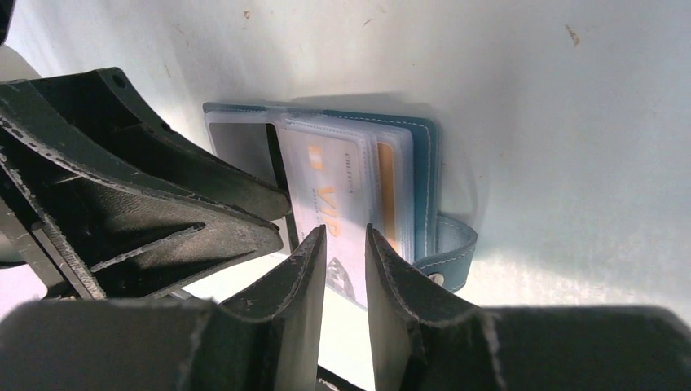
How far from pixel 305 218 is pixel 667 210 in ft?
0.466

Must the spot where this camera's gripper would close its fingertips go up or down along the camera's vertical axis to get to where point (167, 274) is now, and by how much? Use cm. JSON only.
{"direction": "down", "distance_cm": 2.1}

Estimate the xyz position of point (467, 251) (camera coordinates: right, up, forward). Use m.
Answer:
(0.045, -0.021, 0.134)

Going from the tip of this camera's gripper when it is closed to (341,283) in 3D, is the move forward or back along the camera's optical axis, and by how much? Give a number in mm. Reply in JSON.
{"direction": "forward", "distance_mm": 34}

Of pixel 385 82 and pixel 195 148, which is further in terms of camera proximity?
pixel 195 148

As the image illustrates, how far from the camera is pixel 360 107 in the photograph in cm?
15.2

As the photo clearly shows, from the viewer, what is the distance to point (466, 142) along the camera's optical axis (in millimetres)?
128

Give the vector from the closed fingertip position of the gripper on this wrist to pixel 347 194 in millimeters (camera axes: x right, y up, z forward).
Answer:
(1, 18, 4)

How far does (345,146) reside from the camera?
143mm

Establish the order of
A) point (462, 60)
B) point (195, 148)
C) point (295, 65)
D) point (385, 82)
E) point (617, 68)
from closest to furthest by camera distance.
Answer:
point (617, 68) → point (462, 60) → point (385, 82) → point (295, 65) → point (195, 148)

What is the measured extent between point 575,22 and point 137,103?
0.199m

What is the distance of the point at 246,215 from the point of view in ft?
0.526

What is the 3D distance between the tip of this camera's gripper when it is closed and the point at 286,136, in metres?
0.056

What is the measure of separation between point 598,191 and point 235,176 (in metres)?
0.162

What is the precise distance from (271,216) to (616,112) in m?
0.160

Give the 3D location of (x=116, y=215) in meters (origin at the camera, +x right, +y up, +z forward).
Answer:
(-0.101, -0.009, 0.152)

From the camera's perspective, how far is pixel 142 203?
15.0 cm

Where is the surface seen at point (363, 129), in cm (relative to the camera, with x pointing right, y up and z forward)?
(0.6, 2.6, 13.8)

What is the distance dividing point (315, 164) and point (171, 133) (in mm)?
92

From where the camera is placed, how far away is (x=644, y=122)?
94 millimetres

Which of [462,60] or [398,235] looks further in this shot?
[398,235]

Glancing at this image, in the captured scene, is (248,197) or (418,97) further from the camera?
(248,197)

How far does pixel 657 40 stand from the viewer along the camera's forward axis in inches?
3.41

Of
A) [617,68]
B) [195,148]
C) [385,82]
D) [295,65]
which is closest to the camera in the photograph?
[617,68]

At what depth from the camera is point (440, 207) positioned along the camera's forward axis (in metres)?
0.146

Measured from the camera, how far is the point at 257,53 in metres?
0.180

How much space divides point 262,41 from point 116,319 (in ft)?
0.554
